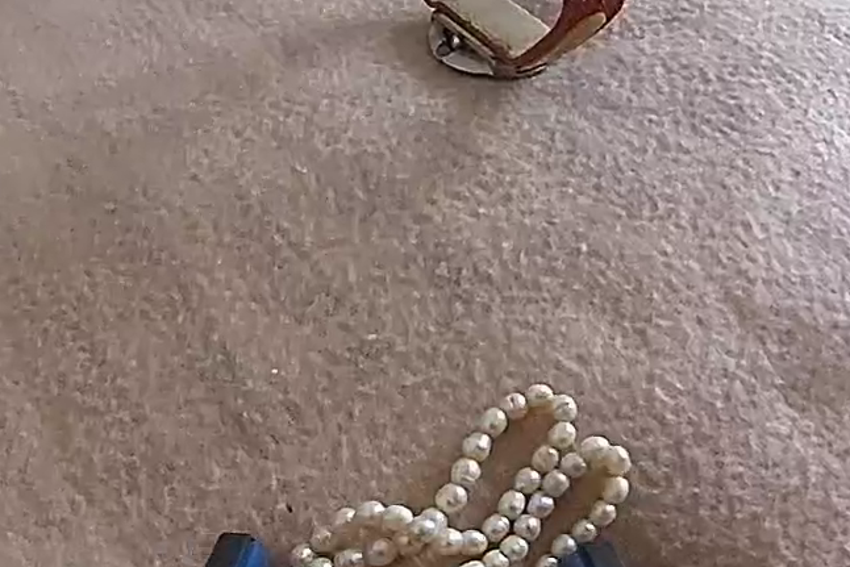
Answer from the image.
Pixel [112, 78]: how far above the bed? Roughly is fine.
0.00 meters
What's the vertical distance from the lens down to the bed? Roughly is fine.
0.12 meters
